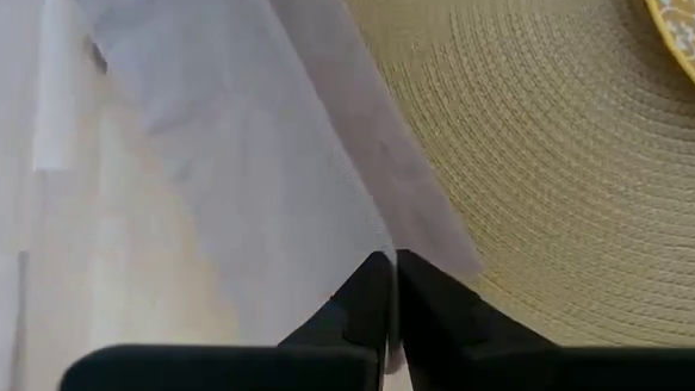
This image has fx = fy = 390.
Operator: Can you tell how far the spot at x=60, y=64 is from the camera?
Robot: That's 8.8 in.
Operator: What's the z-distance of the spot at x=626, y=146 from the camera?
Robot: I'd estimate 6.7 in.
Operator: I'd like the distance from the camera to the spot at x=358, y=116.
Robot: Approximately 7.4 in.
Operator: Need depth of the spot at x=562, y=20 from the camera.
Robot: Roughly 7.0 in from the viewpoint.
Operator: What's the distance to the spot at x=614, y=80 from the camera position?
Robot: Depth: 6.8 in.
